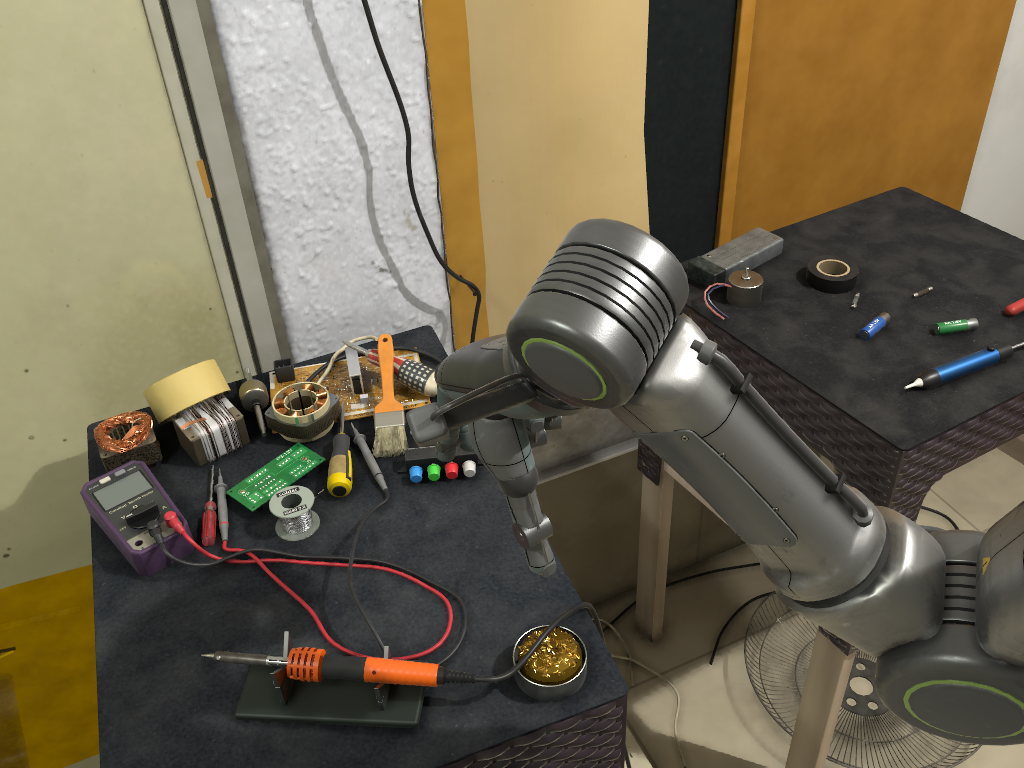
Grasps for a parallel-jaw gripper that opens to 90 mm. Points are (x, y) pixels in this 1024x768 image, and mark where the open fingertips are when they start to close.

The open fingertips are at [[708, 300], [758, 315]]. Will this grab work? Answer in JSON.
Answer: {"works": false, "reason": "misses"}

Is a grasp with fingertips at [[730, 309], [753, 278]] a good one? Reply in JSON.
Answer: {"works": true}

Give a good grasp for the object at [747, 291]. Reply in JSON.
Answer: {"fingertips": [[718, 292], [768, 296]]}

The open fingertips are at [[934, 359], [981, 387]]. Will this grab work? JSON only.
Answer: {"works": true}

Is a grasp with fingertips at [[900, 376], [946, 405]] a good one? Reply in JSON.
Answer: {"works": false, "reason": "off_balance"}

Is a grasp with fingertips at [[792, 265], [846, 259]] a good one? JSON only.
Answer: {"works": false, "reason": "slips"}

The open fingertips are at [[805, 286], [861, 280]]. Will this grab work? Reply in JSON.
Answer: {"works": true}

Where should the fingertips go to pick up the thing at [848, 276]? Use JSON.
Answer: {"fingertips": [[798, 273], [864, 282]]}

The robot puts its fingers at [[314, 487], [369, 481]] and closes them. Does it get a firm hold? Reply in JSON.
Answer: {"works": true}

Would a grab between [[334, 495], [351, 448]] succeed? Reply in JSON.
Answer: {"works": false, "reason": "too_narrow"}

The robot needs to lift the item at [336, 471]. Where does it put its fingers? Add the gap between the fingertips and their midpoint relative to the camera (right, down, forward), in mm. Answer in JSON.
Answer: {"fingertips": [[321, 471], [364, 467]], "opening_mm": 44, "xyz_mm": [-173, 88, 1004]}

